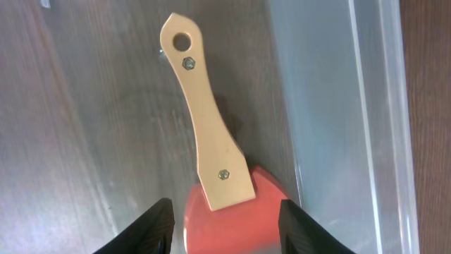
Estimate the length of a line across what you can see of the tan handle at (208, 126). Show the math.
Physical size ~ 12.9 cm
Edges: (173, 13), (233, 204)
Apparent size = sqrt((233 - 173)**2 + (204 - 13)**2) = 200 px
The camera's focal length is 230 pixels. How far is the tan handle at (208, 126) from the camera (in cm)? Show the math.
Distance from the camera = focal length * physical size / apparent size = 230 * 12.9 / 200 = 14.8 cm
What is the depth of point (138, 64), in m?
0.173
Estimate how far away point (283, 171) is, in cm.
19.4
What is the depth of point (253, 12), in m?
0.172
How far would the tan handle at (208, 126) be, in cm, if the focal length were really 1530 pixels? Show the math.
Distance from the camera = focal length * physical size / apparent size = 1530 * 12.9 / 200 = 98.7 cm
